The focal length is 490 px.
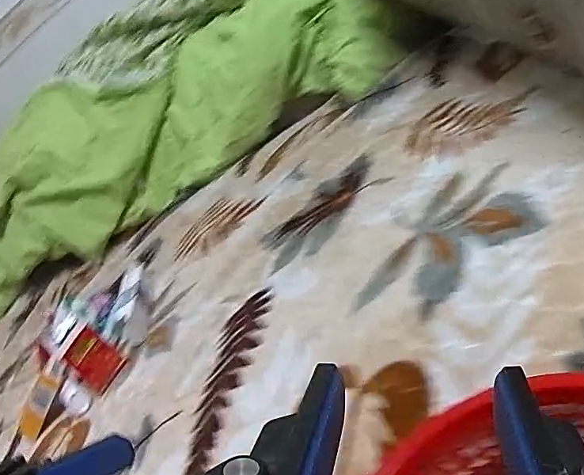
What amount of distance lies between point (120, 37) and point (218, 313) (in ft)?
2.563

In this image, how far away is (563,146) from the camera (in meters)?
0.366

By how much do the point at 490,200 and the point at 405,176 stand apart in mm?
125

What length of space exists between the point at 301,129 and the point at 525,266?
54.8 cm

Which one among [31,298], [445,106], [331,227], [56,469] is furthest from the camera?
[31,298]

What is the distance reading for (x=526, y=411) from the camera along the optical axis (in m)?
0.094

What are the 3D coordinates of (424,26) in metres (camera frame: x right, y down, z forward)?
(0.214, -0.370, 0.767)

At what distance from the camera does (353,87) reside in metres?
0.708

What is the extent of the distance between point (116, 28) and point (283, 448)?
1.092 m

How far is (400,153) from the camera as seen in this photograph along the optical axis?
20.72 inches

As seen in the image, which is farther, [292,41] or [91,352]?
[292,41]

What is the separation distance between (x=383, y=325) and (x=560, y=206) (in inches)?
6.19

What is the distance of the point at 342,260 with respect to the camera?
1.393ft

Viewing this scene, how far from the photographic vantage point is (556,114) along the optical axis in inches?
16.25

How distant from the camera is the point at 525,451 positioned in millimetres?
82

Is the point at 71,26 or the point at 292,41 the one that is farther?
the point at 71,26

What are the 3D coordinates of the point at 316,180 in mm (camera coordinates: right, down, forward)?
(29, -69, 585)

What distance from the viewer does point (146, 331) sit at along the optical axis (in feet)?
1.809

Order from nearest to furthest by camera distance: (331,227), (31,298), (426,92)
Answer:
(331,227), (426,92), (31,298)

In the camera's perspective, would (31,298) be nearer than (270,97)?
No

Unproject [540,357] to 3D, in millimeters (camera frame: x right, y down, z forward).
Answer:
(143, 72, 252)

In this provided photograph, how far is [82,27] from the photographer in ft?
3.380

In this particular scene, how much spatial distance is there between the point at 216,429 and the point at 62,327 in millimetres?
260
